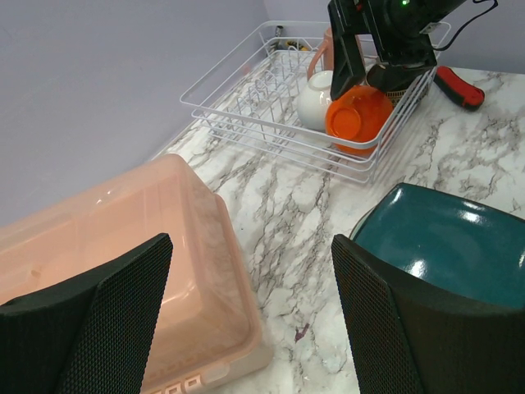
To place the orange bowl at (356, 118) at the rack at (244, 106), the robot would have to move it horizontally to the left in the image.
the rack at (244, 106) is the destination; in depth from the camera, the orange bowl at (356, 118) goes farther
